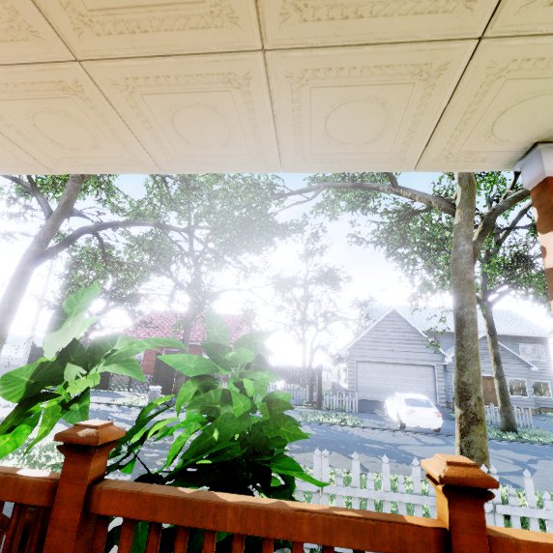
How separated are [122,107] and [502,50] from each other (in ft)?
6.83

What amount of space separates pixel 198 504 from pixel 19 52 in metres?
2.27

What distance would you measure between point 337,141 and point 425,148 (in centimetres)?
60

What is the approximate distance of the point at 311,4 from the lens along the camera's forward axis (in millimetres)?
1322

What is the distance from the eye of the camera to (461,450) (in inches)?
235

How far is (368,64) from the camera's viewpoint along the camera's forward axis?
156 cm

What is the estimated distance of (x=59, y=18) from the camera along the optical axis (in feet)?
4.77

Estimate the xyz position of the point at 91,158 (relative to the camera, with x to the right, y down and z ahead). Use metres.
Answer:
(-1.47, -0.94, 2.46)

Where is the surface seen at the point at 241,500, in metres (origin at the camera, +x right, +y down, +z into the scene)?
(-0.10, 0.64, 0.89)

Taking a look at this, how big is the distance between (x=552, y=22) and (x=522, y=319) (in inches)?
1451

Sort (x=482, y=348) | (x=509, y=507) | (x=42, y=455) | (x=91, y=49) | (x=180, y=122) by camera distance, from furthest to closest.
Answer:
(x=482, y=348), (x=42, y=455), (x=509, y=507), (x=180, y=122), (x=91, y=49)

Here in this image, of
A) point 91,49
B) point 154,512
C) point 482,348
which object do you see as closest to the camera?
point 154,512

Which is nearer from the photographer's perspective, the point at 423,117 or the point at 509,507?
the point at 423,117

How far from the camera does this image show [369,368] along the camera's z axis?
2048 cm

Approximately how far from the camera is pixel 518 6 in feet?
4.18

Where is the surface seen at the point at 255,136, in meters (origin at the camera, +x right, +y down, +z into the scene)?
(-0.14, -0.95, 2.11)

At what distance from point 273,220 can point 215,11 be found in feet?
37.8

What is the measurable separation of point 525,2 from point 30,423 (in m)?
3.25

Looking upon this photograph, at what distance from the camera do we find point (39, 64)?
5.55ft

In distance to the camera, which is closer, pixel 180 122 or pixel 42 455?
pixel 180 122

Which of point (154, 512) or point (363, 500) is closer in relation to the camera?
point (154, 512)

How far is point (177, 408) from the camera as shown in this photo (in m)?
2.93

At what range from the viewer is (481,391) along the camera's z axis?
615 centimetres
